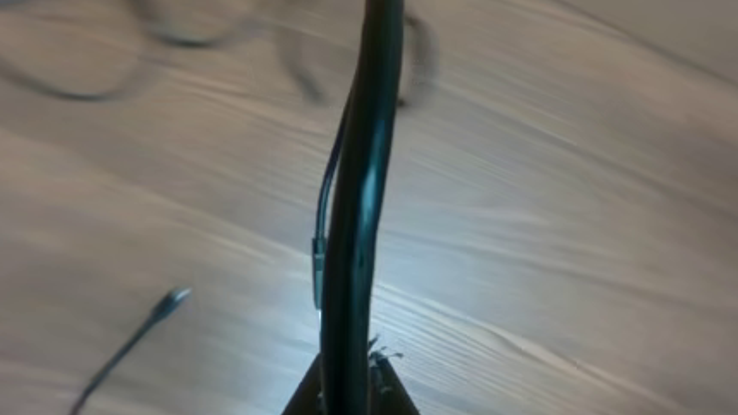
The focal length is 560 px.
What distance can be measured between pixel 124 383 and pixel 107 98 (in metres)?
0.248

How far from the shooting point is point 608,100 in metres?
0.621

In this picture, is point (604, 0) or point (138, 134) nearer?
point (138, 134)

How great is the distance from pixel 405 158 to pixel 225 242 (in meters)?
0.190

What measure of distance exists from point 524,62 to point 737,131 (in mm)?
276

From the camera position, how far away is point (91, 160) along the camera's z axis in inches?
18.97

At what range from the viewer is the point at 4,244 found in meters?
0.452

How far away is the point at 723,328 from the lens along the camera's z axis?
0.591 m

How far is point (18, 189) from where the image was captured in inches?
18.23

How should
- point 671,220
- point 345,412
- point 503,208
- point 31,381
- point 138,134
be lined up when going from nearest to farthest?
point 345,412 < point 31,381 < point 138,134 < point 503,208 < point 671,220

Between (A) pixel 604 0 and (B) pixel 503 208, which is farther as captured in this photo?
(A) pixel 604 0

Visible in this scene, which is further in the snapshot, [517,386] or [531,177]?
[531,177]

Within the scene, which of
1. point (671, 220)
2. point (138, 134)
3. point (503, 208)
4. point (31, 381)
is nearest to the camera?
point (31, 381)

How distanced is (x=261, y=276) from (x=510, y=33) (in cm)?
37.6

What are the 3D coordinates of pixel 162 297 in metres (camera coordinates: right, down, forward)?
(-0.175, 0.076, 0.472)

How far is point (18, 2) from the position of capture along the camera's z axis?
0.495 m

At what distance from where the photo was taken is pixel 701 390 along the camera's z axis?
569 mm

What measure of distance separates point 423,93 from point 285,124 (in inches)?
5.75

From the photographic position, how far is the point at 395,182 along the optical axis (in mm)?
542

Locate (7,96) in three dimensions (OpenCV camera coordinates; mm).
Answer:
(-318, -97, 477)

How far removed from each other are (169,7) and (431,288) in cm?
36.9

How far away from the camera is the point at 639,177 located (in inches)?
23.92

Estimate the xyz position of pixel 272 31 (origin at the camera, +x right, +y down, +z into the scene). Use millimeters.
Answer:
(-97, -175, 547)
